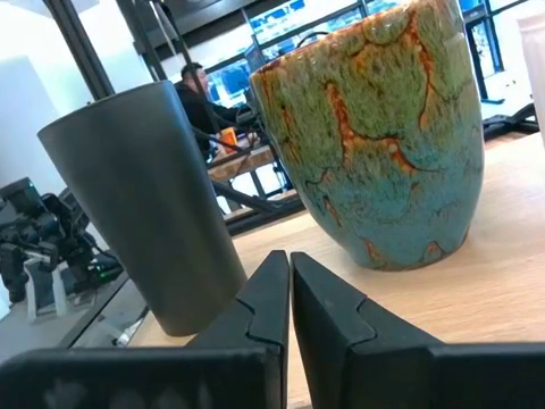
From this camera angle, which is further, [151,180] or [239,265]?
[239,265]

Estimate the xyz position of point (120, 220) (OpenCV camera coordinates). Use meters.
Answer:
(-0.077, 0.008, 0.185)

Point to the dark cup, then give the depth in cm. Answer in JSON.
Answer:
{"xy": [145, 205], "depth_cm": 18.4}

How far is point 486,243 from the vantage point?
0.181 metres

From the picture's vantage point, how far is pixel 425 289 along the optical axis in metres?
0.167

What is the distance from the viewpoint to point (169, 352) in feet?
0.115

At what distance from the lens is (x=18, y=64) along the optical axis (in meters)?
3.687

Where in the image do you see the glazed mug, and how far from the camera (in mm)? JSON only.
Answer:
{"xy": [377, 148], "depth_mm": 150}

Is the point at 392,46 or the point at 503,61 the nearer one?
the point at 392,46

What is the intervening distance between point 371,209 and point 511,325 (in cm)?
6.6

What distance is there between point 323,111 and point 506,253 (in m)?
0.105

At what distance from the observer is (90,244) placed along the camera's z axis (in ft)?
2.789

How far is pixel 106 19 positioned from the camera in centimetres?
407.1

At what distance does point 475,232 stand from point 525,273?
43mm

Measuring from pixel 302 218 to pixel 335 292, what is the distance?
0.231 m

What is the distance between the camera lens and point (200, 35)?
4.618m

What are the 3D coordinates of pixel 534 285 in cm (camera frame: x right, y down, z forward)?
(10.0, 3.1, 14.4)

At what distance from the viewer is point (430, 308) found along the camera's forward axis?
0.507ft

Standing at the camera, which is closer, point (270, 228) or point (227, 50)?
point (270, 228)
